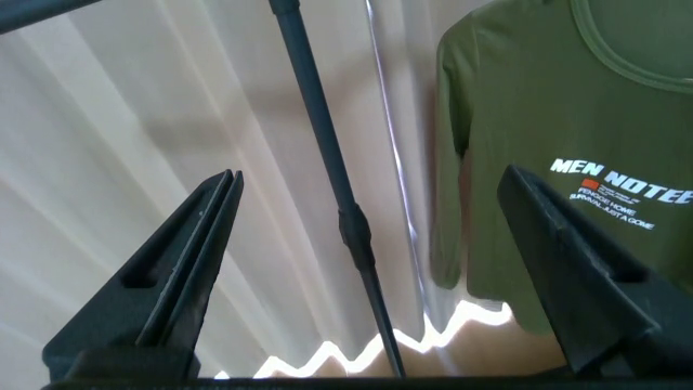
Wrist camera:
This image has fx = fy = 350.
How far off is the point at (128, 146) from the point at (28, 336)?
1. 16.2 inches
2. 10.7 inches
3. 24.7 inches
3
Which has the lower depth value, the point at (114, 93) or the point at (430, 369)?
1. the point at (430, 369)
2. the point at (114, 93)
2
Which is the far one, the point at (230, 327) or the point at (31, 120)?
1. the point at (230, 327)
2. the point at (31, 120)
1
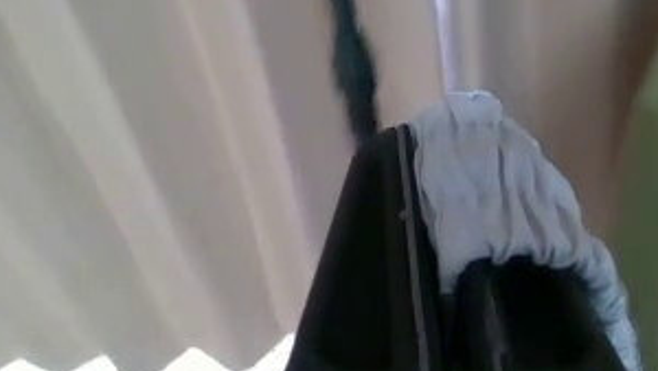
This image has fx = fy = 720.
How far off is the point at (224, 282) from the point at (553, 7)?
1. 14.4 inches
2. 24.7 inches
2
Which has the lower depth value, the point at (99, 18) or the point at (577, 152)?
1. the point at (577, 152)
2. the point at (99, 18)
2
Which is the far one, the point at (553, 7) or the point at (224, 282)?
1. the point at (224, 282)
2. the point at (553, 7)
1
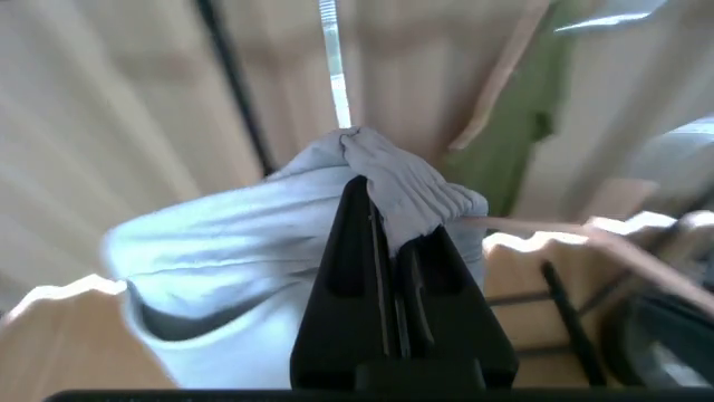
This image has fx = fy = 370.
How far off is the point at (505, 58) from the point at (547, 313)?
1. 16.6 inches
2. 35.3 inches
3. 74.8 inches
2
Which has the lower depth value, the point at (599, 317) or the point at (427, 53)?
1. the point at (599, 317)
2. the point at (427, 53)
2
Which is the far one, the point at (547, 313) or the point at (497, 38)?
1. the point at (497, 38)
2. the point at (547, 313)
2
